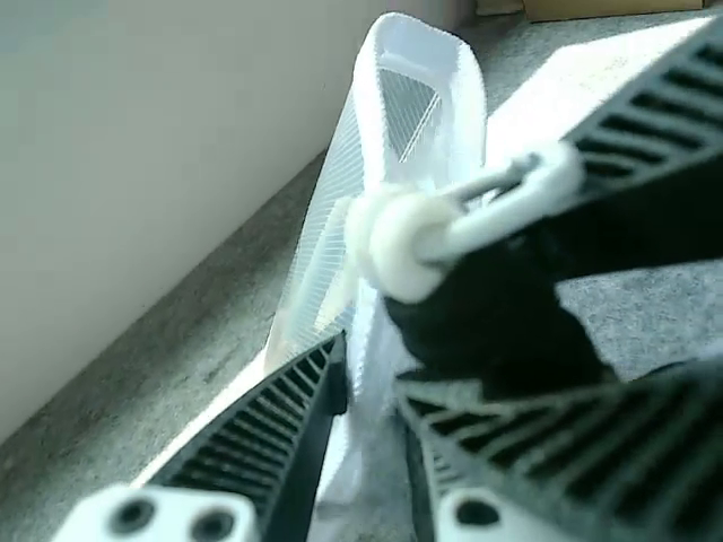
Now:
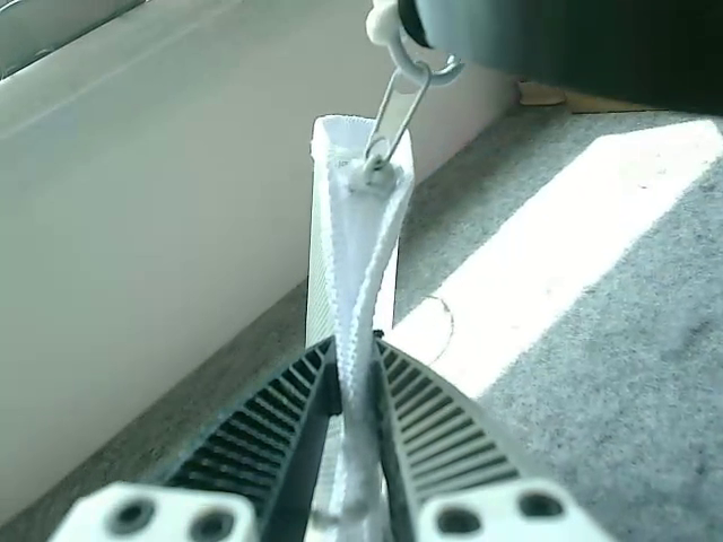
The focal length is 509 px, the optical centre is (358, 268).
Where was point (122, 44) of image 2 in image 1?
out of view
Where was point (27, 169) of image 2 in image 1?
out of view
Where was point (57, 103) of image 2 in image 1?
out of view
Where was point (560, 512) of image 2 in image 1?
on the gripper
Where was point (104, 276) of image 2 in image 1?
out of view
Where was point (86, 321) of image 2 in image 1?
out of view
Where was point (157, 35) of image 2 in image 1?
out of view
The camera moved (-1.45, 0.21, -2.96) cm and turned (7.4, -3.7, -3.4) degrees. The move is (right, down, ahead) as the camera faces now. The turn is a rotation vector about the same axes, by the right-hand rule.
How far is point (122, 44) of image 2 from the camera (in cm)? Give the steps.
In image 1: out of view, so can't triangulate
Depth by eye ≈ 35.6 cm
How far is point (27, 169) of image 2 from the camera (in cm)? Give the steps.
In image 1: out of view, so can't triangulate
Depth by eye ≈ 35.4 cm
